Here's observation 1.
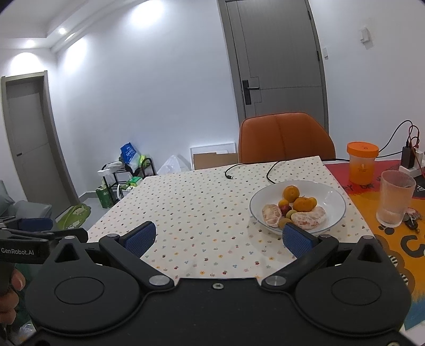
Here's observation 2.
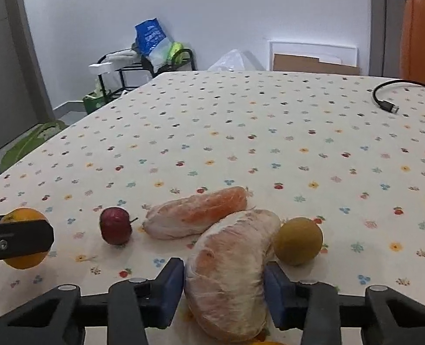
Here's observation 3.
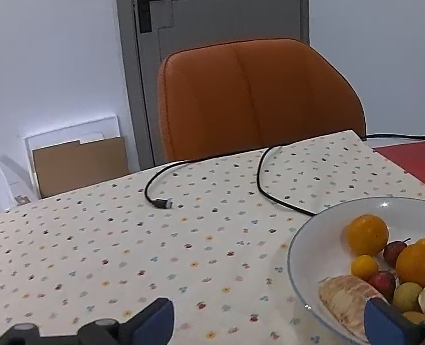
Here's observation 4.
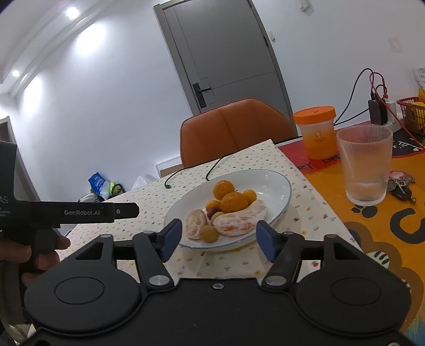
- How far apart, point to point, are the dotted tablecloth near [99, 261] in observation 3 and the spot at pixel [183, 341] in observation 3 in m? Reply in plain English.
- The direct distance between the dotted tablecloth near [99, 261] in observation 3 and the spot at pixel [183, 341] in observation 3 works out to 0.14 meters.
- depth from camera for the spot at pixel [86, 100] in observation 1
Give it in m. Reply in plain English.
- The estimated depth of the spot at pixel [86, 100] in observation 1 from the camera is 1.95 meters.
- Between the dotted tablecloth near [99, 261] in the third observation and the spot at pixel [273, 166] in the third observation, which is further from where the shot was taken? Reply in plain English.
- Measured from the camera, the farther of the spot at pixel [273, 166] in the third observation and the dotted tablecloth near [99, 261] in the third observation is the spot at pixel [273, 166] in the third observation.
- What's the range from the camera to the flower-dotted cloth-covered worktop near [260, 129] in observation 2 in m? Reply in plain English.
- In camera coordinates, the flower-dotted cloth-covered worktop near [260, 129] in observation 2 has a depth of 0.31 meters.
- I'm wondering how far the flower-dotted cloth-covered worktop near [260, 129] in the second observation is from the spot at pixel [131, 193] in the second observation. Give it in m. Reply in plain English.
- Measured in 3D, the distance from the spot at pixel [131, 193] in the second observation to the flower-dotted cloth-covered worktop near [260, 129] in the second observation is 0.14 meters.
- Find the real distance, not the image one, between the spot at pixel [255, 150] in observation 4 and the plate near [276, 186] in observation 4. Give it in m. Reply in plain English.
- The spot at pixel [255, 150] in observation 4 and the plate near [276, 186] in observation 4 are 0.30 meters apart.
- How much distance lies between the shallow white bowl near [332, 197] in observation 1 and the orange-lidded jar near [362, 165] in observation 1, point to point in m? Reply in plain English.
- The shallow white bowl near [332, 197] in observation 1 and the orange-lidded jar near [362, 165] in observation 1 sit about 0.17 meters from each other.
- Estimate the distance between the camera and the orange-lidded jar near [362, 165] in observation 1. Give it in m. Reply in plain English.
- The distance between the lens and the orange-lidded jar near [362, 165] in observation 1 is 0.44 meters.
